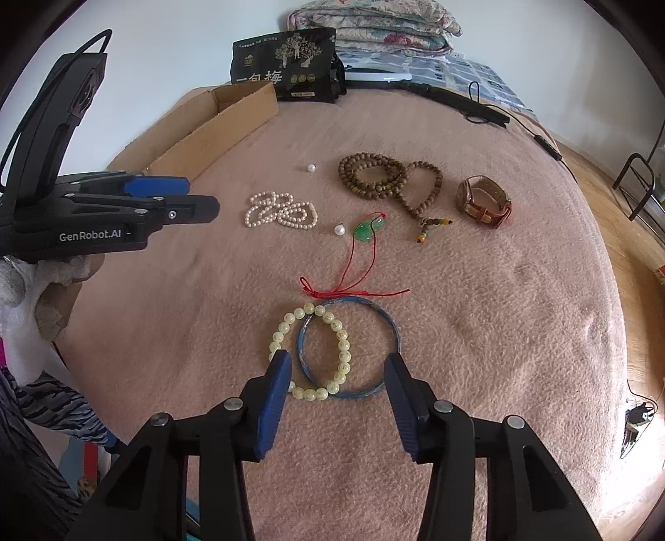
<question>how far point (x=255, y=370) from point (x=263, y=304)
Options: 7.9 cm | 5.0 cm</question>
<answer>5.0 cm</answer>
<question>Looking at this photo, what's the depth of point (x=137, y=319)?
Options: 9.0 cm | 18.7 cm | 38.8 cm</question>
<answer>18.7 cm</answer>
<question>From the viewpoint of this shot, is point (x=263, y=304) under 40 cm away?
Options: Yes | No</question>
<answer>Yes</answer>
